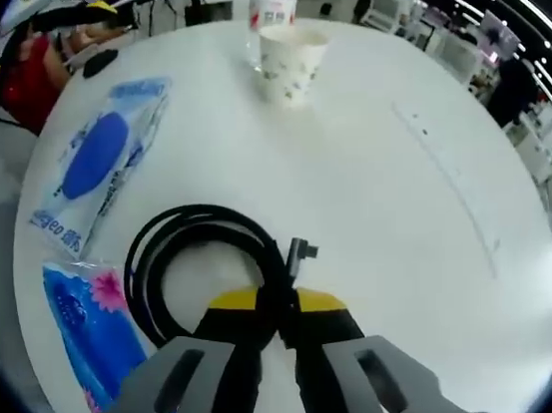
deeper object, point (223, 91) vs point (203, 59): Point (203, 59).
lens-to-point (209, 294) distance: 5.0 inches.
point (279, 92) distance to camera: 7.9 inches.
point (204, 27) behind point (141, 48) (depth): 2.1 inches.
